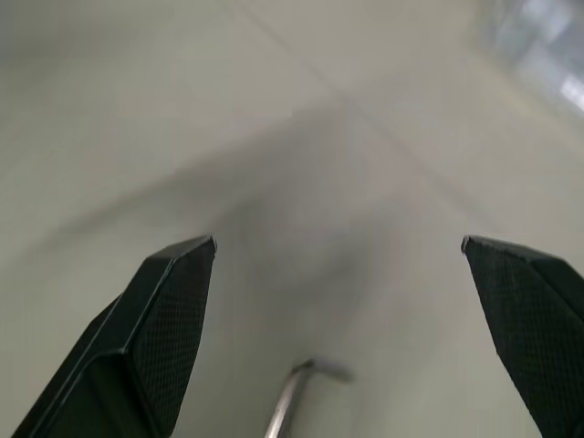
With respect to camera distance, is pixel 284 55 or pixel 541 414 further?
pixel 284 55

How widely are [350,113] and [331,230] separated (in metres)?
0.093

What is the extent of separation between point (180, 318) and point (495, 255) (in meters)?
0.075

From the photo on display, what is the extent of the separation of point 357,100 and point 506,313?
0.187m

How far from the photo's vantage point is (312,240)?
0.170m

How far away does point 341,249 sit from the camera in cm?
17.0

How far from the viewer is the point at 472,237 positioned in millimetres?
102

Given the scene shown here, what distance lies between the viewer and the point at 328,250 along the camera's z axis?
168mm

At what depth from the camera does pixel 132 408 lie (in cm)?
6.1

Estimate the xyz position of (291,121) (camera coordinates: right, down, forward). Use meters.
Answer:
(0.002, -0.058, 0.215)

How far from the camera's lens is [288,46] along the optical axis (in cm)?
24.7

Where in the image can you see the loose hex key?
(289, 402)

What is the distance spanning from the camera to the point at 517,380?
7.7cm

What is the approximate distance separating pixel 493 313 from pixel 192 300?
7.2 centimetres

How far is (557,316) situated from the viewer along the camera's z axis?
64mm

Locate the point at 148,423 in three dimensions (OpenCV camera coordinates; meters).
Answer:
(-0.025, 0.037, 0.064)

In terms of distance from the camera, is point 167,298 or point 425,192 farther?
point 425,192

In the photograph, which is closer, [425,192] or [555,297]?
[555,297]
